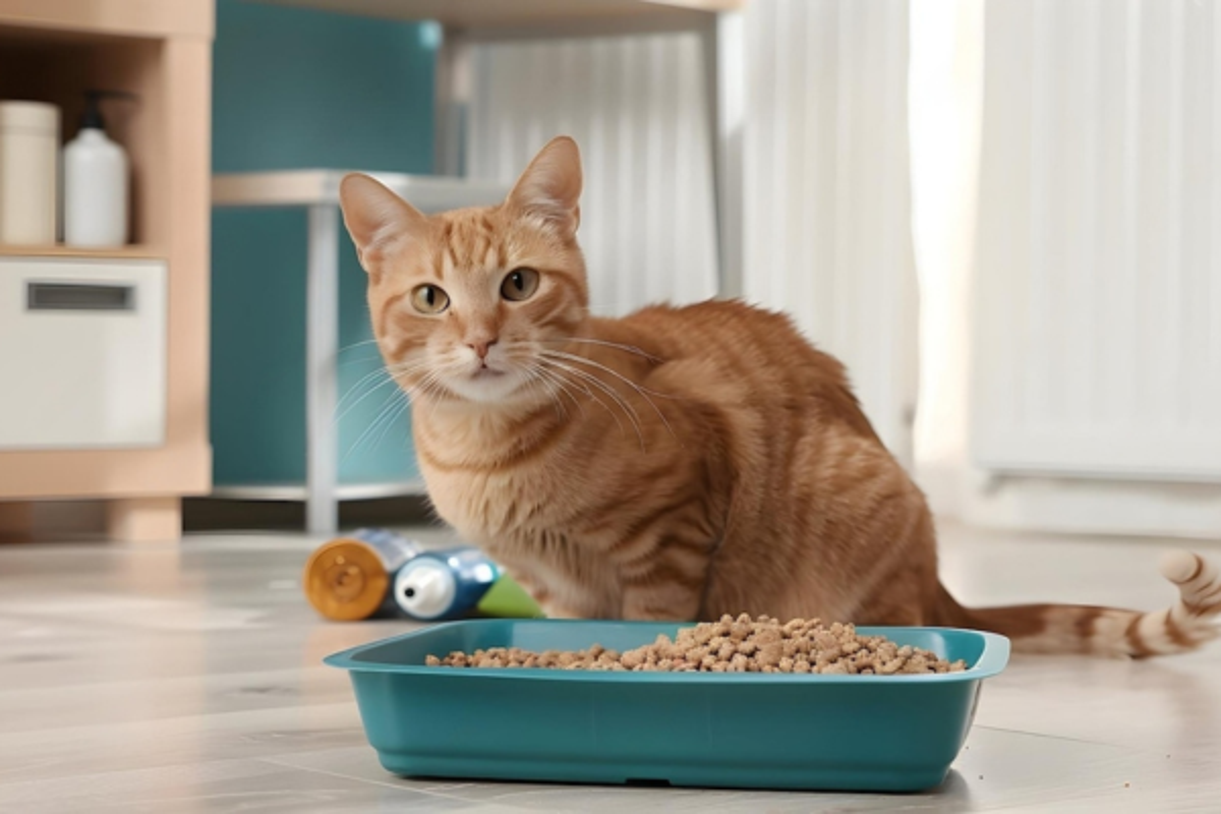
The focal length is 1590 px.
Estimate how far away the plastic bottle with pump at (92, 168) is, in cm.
262.7
